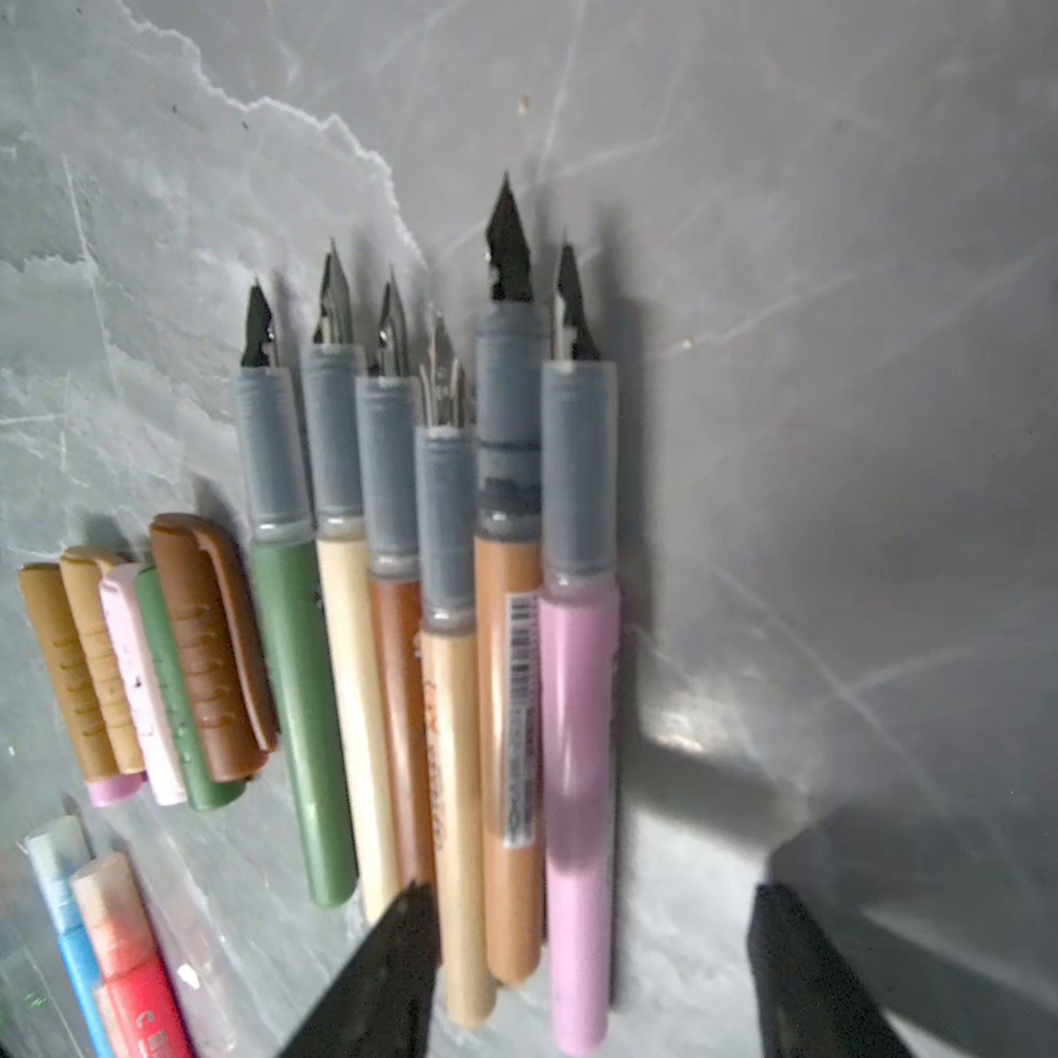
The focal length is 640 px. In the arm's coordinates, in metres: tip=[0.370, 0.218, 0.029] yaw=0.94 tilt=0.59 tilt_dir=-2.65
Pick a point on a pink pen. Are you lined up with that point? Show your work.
Pink pen: pixel (579, 793)
Going straight down, the gripper lands at: (619, 866)
Offset right in the image ≈ -0.005 m
Offset up in the image ≈ 0.014 m
Image right, in the arm's axes = (cos(yaw), sin(yaw)) = (cos(0.94), sin(0.94)) = (0.590, 0.808)
Image up, in the arm's axes = (-sin(yaw), cos(yaw)) = (-0.808, 0.590)
Move = offset right · image right + offset up · image up = -0.005 · (0.590, 0.808) + 0.014 · (-0.808, 0.590) = (-0.014, 0.004) m
Target = tip + move = (0.370, 0.218) + (-0.014, 0.004) = (0.356, 0.222) m
Length of the move = √((-0.014)² + 0.004²) = 0.015 m
Lined up (within 0.02 m)? 0.015 < 0.02, so yes
